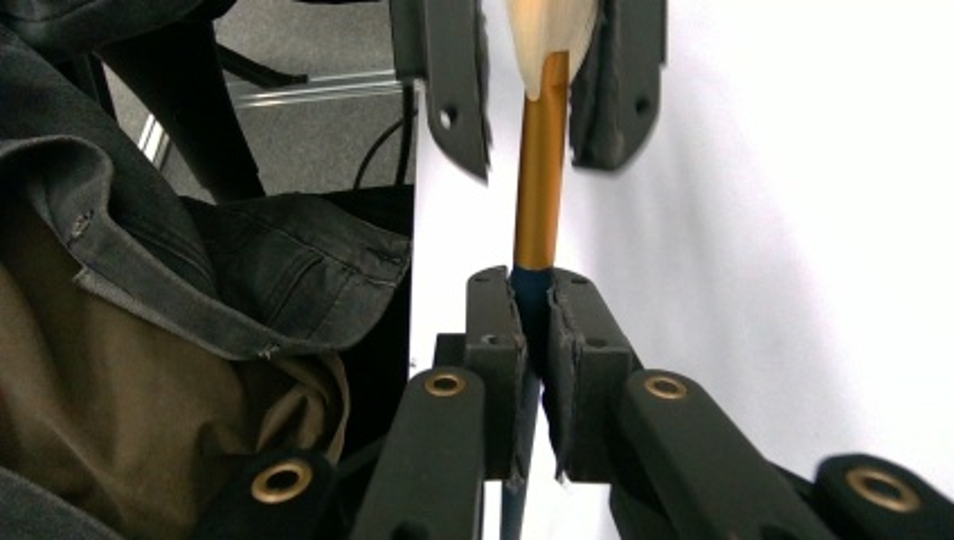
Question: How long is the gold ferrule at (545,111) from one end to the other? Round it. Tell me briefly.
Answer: 4 centimetres end to end.

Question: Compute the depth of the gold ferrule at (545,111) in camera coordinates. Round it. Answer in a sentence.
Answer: The camera is 8 centimetres from the gold ferrule at (545,111).

